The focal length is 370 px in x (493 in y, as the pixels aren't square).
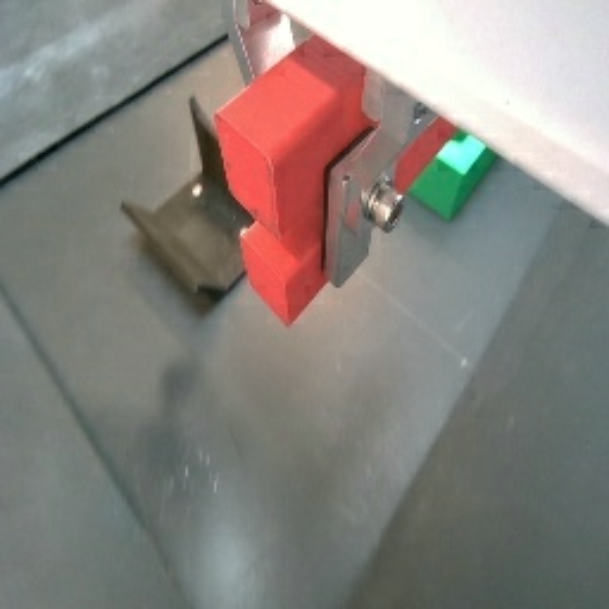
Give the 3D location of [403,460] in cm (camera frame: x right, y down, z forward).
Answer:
(8.2, 9.1, 28.6)

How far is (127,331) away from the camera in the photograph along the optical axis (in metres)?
0.343

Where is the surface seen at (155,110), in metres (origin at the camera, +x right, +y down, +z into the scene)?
(-0.191, -0.196, 0.497)

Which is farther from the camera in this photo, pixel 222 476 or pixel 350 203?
pixel 222 476

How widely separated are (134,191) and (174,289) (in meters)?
0.128

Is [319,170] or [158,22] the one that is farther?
[158,22]

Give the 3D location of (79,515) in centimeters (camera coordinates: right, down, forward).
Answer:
(-14.4, 10.5, 24.3)

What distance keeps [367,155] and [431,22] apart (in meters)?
0.043

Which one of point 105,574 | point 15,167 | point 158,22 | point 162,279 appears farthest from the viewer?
point 158,22

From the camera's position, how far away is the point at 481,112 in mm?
63

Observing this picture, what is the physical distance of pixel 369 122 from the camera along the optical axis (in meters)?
0.114

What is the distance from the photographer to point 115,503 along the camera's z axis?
261 mm

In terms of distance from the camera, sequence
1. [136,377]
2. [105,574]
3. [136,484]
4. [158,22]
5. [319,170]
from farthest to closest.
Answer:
[158,22] > [136,377] > [136,484] > [105,574] > [319,170]

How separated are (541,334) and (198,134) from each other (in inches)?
13.84

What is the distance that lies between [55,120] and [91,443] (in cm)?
33.2

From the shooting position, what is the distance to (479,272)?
14.41 inches

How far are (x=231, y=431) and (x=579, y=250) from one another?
1.073 feet

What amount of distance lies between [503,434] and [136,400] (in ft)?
0.925

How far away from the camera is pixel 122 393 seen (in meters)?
0.316

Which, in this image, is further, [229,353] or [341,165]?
[229,353]

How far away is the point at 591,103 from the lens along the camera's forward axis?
53 millimetres

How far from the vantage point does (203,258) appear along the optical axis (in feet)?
1.220

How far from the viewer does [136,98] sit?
0.511 m
